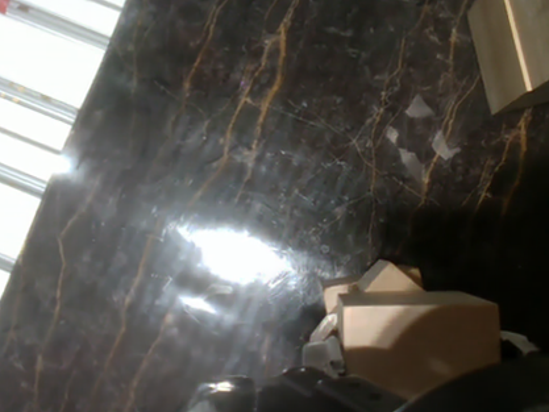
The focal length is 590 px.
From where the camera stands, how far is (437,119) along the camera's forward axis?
337 mm

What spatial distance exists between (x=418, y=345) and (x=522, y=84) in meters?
0.167

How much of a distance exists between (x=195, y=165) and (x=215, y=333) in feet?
0.314

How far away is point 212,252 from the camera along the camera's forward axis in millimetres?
338

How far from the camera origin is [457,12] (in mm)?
341

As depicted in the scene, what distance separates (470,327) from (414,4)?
0.752ft

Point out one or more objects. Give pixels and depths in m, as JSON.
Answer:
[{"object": "pale block", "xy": [416, 342], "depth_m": 0.174}]

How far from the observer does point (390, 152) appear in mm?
337

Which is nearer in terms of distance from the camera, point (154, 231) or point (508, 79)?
point (508, 79)

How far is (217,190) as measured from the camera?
340 millimetres

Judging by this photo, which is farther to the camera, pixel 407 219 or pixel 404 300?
pixel 407 219

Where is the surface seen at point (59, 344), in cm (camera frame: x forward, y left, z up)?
(33.8, 11.9, -7.7)

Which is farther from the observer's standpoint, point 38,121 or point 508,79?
point 38,121

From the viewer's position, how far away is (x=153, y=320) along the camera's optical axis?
1.104 feet

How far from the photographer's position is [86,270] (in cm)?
34.1

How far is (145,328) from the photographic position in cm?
33.6

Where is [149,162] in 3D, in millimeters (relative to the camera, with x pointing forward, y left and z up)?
(343, 71, 25)

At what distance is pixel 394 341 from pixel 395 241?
0.163 metres
